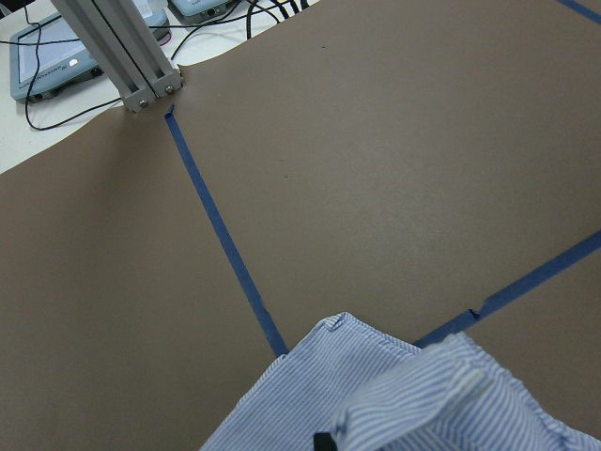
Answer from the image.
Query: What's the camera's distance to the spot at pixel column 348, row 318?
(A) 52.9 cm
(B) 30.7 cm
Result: (B) 30.7 cm
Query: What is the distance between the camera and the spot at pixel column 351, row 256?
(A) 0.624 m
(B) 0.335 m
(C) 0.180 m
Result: (B) 0.335 m
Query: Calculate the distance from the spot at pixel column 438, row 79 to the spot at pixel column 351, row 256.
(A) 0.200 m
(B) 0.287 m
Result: (A) 0.200 m
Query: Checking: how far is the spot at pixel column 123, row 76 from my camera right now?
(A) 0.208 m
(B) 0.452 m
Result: (B) 0.452 m
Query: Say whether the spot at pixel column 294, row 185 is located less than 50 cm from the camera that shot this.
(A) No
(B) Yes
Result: (B) Yes
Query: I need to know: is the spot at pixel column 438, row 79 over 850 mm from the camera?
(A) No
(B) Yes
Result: (A) No
